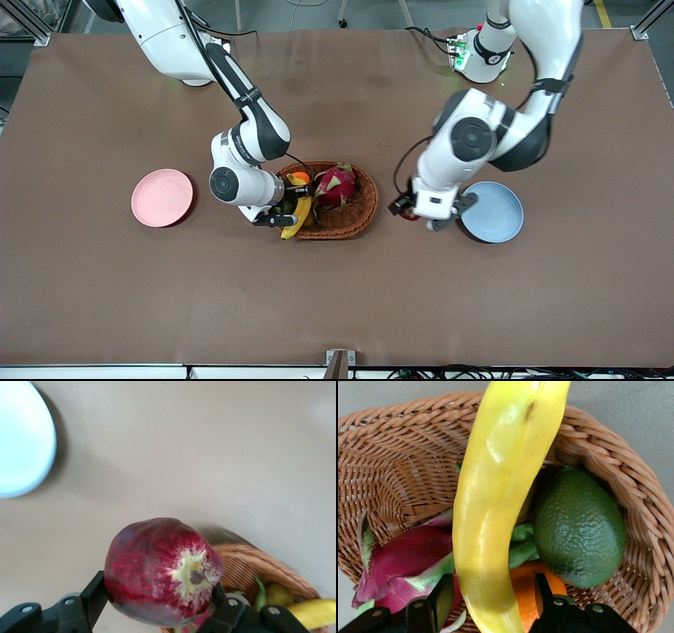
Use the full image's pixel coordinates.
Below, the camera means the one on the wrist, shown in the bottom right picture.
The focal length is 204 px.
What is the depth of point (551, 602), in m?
0.112
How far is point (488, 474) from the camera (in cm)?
9.7
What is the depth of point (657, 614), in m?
0.133
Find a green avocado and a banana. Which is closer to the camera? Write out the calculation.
Green avocado: pixel (579, 528), depth ~ 12.5 cm
Banana: pixel (501, 502), depth ~ 10.4 cm
Compare the depths: 10.4 < 12.5
Closer to the camera: banana
